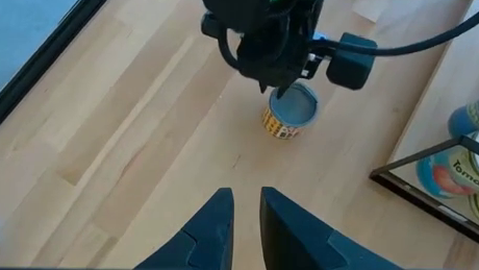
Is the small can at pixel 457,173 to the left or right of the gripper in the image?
Right
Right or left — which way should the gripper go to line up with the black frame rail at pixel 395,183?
Right
